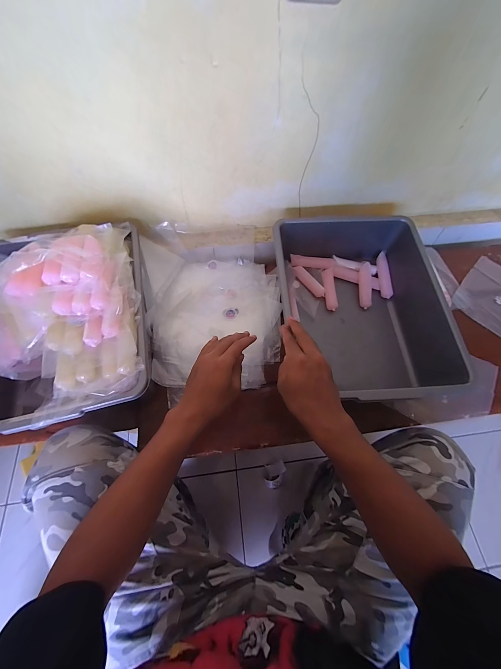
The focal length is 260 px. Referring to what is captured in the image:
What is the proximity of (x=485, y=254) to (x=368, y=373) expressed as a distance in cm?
50.4

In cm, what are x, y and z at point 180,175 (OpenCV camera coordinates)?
(-13.9, -31.7, 51.6)

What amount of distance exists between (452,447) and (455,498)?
0.221 ft

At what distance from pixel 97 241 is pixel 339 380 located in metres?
0.536

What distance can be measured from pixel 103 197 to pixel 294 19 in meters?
0.427

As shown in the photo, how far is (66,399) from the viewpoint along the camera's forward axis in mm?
377

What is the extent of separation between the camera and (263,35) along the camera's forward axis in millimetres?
358

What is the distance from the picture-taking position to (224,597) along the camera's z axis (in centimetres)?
39.2

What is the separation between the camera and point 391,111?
46.0 centimetres

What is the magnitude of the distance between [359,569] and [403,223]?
63.4 cm

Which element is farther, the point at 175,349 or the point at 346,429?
the point at 175,349

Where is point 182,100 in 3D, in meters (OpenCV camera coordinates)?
(-0.106, -0.367, 0.406)

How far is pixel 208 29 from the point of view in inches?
13.59

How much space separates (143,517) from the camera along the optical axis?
0.325m

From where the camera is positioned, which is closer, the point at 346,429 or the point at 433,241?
the point at 346,429

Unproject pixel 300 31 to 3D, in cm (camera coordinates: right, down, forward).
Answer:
(6.9, -41.9, 35.9)

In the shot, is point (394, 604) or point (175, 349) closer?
point (394, 604)

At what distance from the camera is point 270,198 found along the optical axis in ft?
1.905

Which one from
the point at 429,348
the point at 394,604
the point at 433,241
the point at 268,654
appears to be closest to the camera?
the point at 268,654

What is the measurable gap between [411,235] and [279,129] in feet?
1.117

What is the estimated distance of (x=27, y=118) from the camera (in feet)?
1.330

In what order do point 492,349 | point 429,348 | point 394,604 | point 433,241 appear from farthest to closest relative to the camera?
point 433,241
point 492,349
point 429,348
point 394,604

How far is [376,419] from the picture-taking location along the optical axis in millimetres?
510
